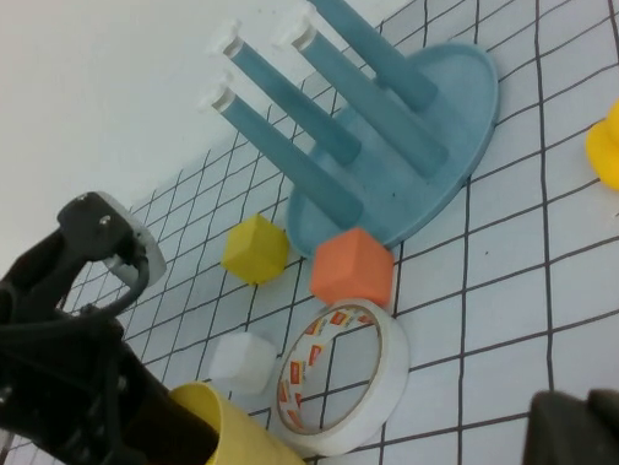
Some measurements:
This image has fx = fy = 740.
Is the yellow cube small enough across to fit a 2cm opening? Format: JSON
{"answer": false}
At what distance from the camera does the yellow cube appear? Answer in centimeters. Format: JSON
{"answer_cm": 47.4}
